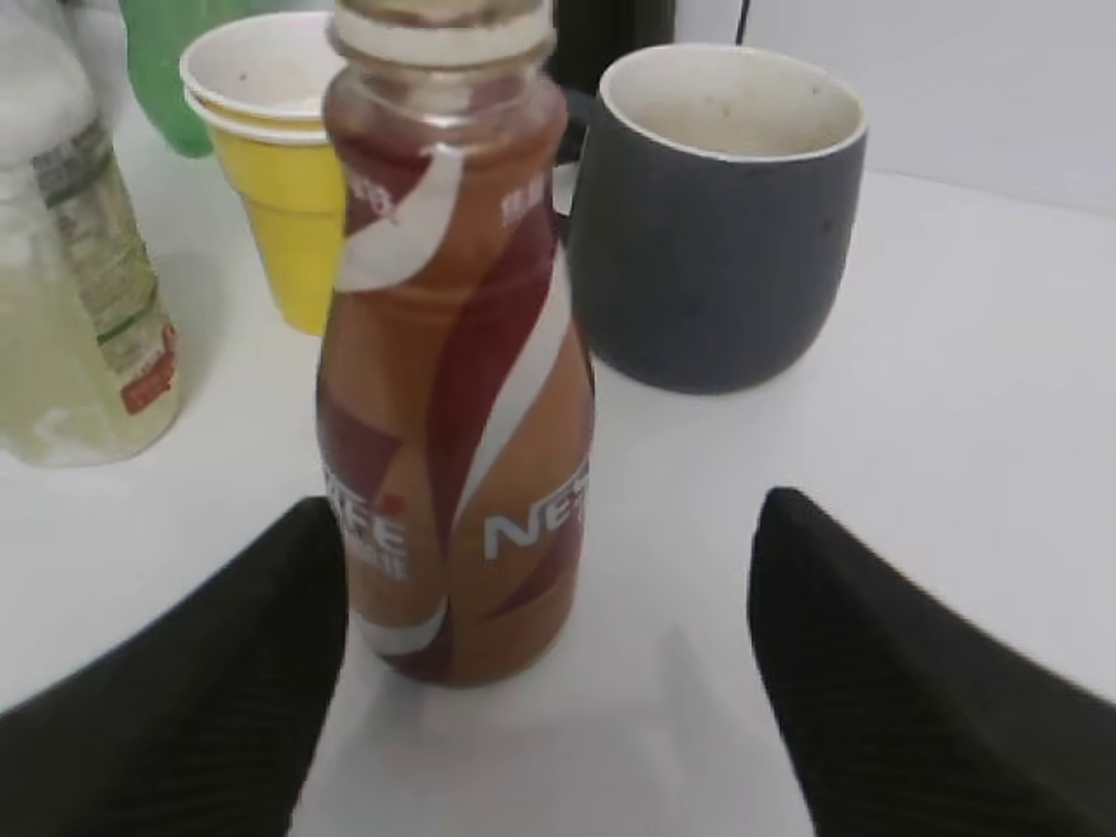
What does the cup near [719, 183] measure across (centimetres)?
Answer: 8
The cup near [719, 183] or the bottle near [455, 379], farther from camera?
Answer: cup
Find the real distance, not the image one, between the bottle near [455, 379] and the cup near [719, 183]. Measure in centimetres.
Answer: 12
